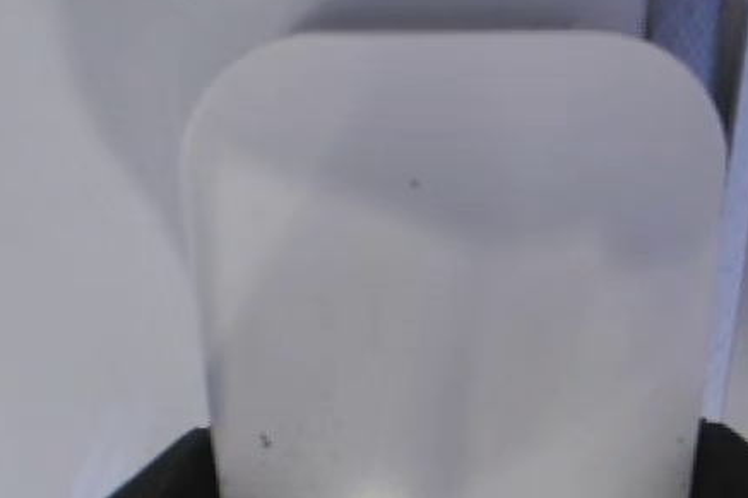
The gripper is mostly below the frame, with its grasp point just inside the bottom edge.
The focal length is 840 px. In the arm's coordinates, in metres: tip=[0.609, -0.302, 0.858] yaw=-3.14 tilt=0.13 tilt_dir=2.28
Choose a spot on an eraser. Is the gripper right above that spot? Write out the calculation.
Eraser: pixel (457, 230)
Going straight down, the gripper lands at: (453, 478)
Error right in the picture ≈ 0.000 m
Error up in the picture ≈ 0.042 m
Picture right, in the arm's axes = (cos(yaw), sin(yaw)) = (cos(-3.14), sin(-3.14)) = (-1.000, -0.002)
Picture up, in the arm's axes = (-sin(yaw), cos(yaw)) = (0.002, -1.000)
Move = error right · picture right + error up · picture up = 0.000 · (-1.000, -0.002) + 0.042 · (0.002, -1.000) = (0.000, -0.042) m
Goal = tip + move = (0.609, -0.302) + (0.000, -0.042) = (0.609, -0.344) m
Length of the move = √(0.000² + (-0.042)²) = 0.042 m
Lined up (within 0.02 m)? 0.042 ≥ 0.02, so no
